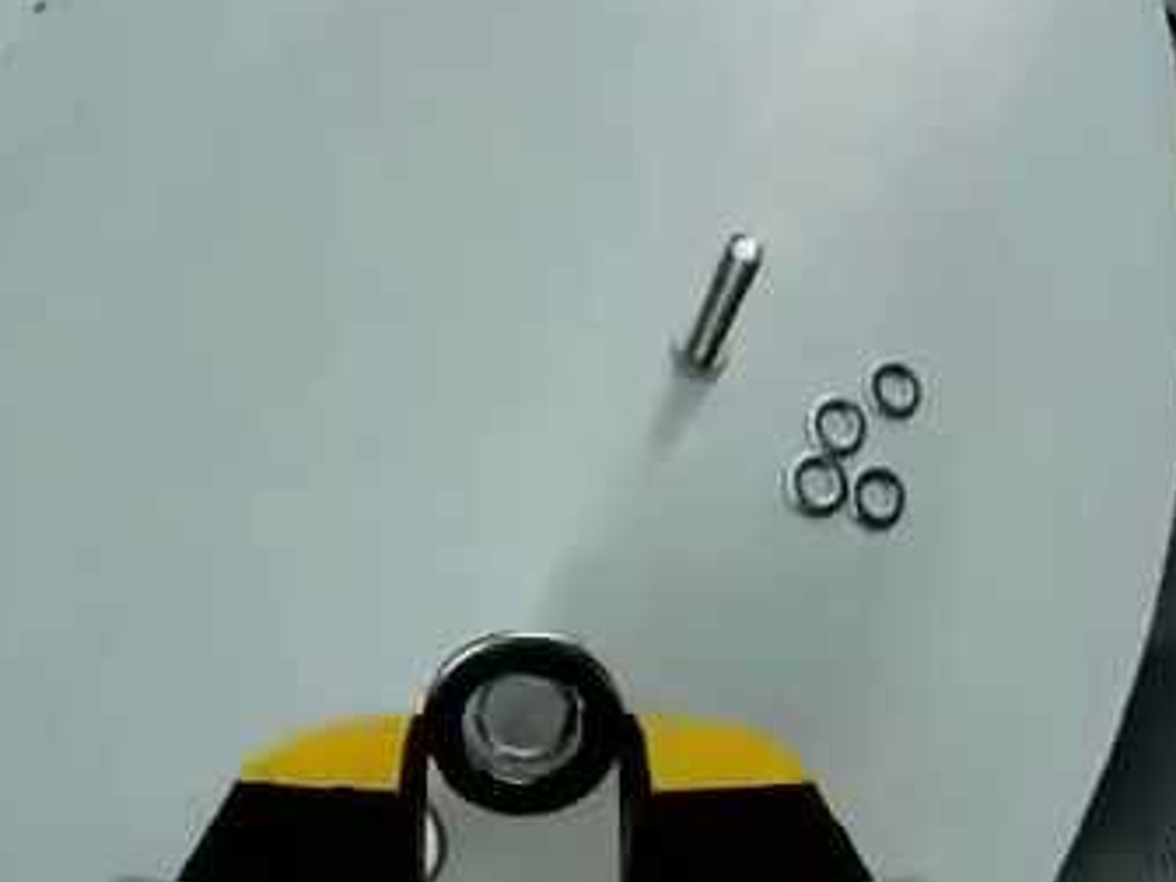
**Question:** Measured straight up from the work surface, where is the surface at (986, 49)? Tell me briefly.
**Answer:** It's 0 mm up.

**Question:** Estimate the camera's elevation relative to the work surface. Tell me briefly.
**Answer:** The camera is at 203 mm.

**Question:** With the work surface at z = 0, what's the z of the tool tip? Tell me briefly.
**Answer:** The drop is 70 mm.

